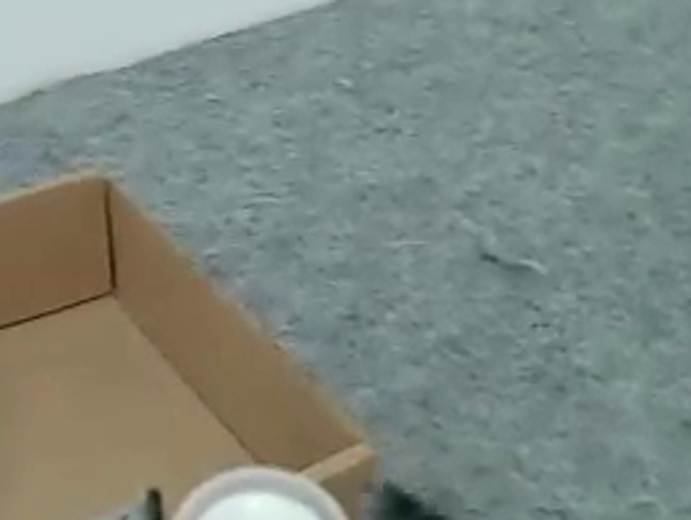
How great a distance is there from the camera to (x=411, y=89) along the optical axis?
0.60 metres

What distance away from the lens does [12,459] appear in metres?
0.38

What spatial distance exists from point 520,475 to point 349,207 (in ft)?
0.52

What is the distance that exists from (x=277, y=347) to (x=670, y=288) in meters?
0.20

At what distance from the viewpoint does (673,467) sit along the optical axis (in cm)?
40.7

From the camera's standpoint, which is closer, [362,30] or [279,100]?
[279,100]

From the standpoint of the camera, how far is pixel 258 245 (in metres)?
0.48

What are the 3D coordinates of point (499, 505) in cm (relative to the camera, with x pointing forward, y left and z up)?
(38.4, -4.9, -7.8)

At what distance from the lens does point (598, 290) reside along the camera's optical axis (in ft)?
1.58

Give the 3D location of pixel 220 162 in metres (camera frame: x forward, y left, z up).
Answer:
(0.529, 0.055, 0.043)

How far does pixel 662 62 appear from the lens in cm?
64.6

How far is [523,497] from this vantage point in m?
0.39

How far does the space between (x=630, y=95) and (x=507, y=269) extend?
17.2 centimetres

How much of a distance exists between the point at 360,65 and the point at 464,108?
61 mm

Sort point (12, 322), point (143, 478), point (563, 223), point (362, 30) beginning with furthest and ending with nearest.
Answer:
point (362, 30) → point (563, 223) → point (12, 322) → point (143, 478)

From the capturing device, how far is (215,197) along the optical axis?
507mm

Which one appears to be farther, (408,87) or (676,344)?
(408,87)

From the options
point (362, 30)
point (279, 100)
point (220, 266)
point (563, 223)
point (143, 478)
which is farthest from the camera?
point (362, 30)

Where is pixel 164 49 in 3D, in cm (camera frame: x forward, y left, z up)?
(60.4, 9.0, 10.4)

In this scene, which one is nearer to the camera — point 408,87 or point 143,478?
point 143,478

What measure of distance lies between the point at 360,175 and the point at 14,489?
226mm

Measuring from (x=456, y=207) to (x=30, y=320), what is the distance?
18.9 cm

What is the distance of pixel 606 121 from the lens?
23.26 inches
